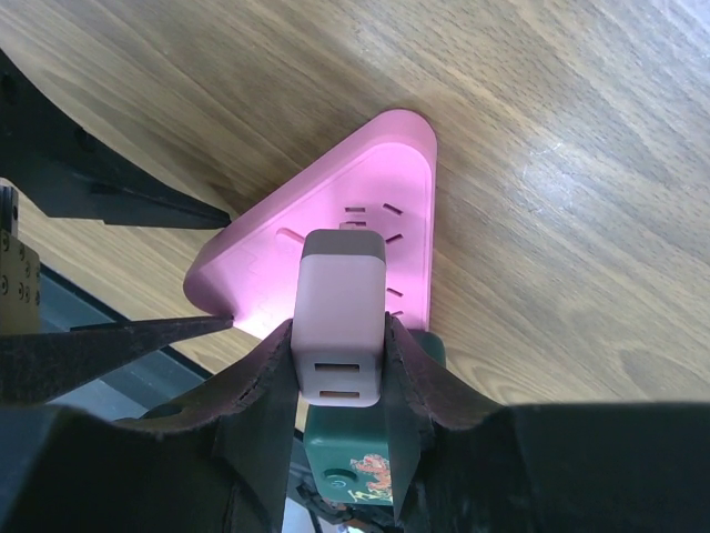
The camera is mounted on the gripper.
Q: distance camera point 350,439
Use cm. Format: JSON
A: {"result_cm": 16.3}
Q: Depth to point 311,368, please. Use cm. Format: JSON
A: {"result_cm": 12.5}
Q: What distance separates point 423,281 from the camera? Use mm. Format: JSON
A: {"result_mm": 182}
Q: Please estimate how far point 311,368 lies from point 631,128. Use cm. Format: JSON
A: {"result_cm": 13.3}
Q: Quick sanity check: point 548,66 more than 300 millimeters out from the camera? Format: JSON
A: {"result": false}
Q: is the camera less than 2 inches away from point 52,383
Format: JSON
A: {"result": false}
